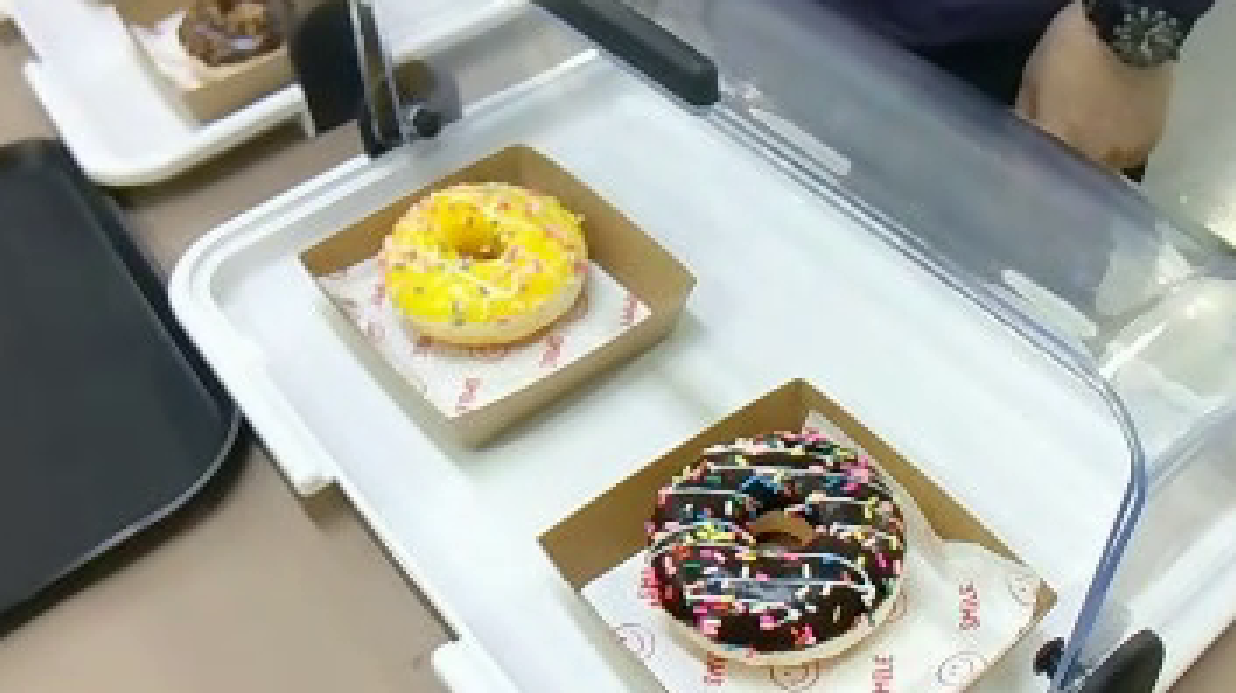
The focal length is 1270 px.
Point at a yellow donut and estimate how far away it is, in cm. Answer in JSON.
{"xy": [484, 260], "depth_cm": 57.9}
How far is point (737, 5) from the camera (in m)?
0.428
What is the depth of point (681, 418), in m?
0.533
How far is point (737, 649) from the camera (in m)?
0.425
